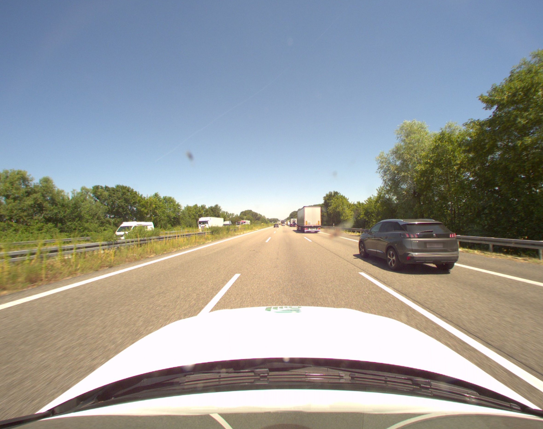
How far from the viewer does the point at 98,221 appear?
38237 millimetres

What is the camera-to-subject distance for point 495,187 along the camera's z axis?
44.0ft

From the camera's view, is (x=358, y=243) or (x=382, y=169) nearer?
(x=358, y=243)

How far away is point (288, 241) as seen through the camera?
1804 cm

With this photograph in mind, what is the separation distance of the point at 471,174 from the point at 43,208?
4484cm

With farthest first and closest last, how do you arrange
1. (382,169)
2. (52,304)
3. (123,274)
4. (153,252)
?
(382,169) → (153,252) → (123,274) → (52,304)

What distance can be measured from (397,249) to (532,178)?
11.5m

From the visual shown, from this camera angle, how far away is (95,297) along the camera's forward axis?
16.0ft

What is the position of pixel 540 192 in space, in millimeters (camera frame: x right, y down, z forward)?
(13888, -1110, 11018)

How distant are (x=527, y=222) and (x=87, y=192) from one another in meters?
53.9

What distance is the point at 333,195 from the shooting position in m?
61.0

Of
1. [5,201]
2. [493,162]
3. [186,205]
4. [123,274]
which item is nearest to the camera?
[123,274]

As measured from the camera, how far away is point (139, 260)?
10.0m

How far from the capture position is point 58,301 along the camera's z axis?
4608 mm

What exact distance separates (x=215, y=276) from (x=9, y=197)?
37038mm

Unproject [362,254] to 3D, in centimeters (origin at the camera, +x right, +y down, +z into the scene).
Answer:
(427, 186, 1019)

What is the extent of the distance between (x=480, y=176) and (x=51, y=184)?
150 feet

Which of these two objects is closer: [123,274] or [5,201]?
[123,274]

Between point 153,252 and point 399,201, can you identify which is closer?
point 153,252

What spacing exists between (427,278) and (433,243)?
1.06 meters

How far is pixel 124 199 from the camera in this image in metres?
43.9

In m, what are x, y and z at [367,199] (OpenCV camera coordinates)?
(15.81, -2.46, 36.20)

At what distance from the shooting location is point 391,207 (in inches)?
990
